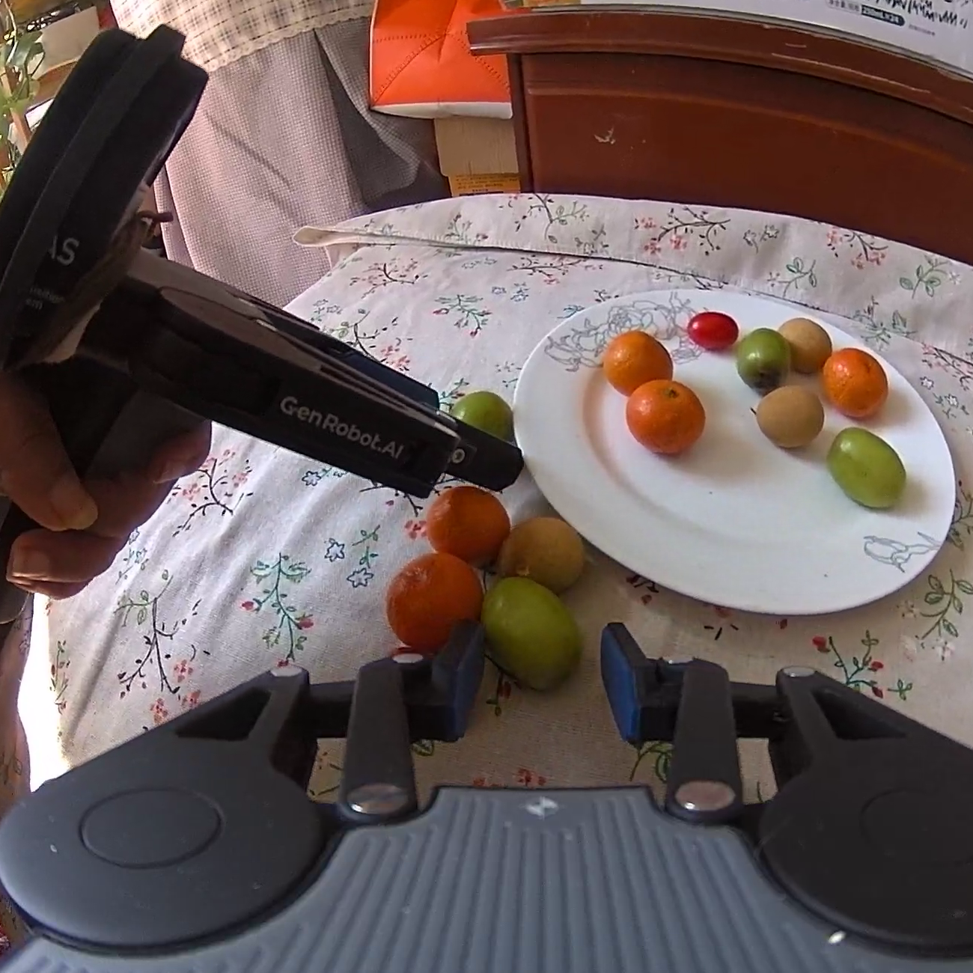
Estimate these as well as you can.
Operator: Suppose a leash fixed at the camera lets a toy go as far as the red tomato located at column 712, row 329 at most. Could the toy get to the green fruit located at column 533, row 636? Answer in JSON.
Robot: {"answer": "yes"}
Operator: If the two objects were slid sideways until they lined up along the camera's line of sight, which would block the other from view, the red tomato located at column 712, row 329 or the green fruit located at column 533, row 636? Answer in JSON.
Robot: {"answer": "the green fruit"}
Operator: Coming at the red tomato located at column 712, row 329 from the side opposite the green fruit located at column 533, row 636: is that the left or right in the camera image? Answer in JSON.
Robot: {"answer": "right"}
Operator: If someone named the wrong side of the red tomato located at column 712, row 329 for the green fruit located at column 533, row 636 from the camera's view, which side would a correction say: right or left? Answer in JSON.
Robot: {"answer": "left"}
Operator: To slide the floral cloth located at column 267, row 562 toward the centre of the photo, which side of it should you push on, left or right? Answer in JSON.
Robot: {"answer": "left"}
